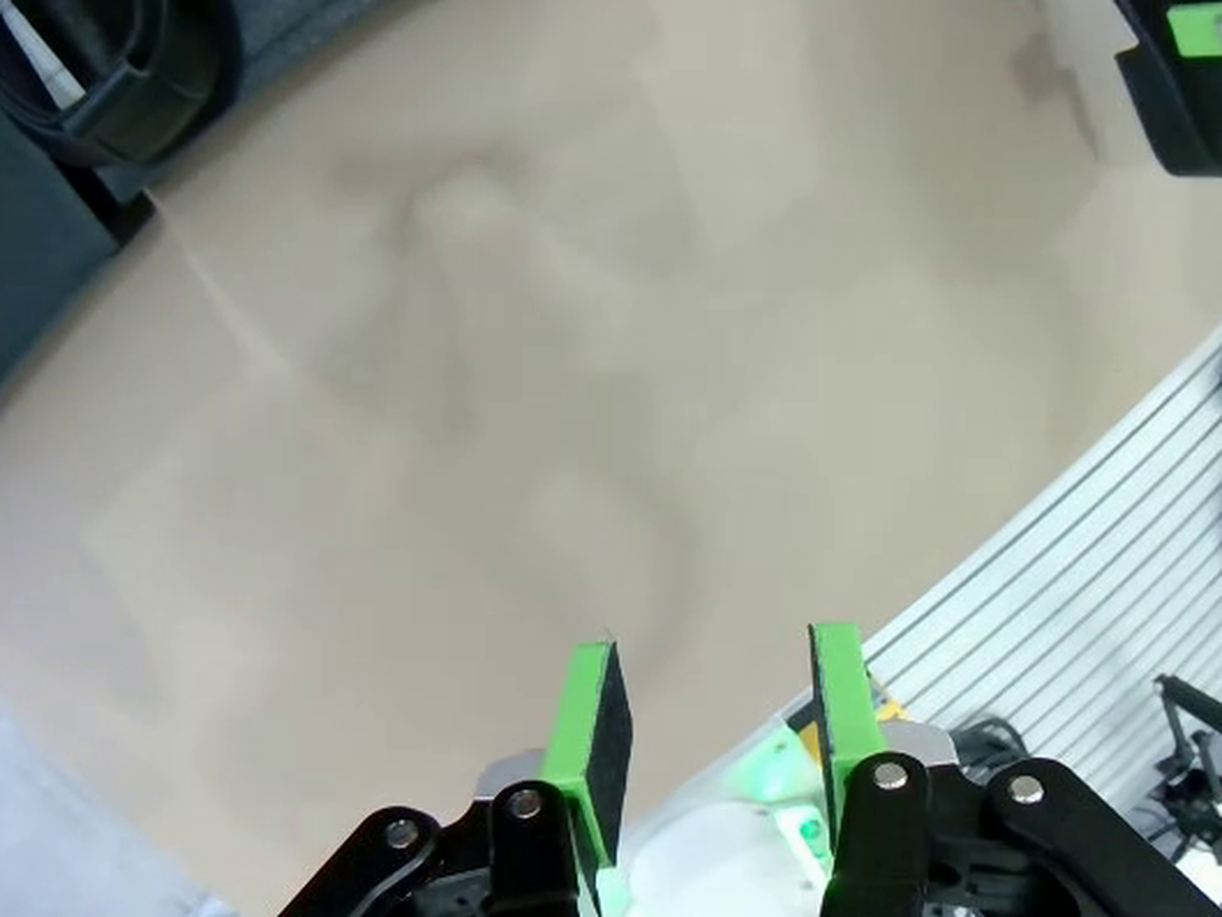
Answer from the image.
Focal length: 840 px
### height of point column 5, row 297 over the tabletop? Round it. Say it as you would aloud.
Six centimetres.

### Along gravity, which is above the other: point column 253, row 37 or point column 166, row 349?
Point column 253, row 37.

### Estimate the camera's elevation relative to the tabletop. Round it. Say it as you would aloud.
Thirty-six centimetres.

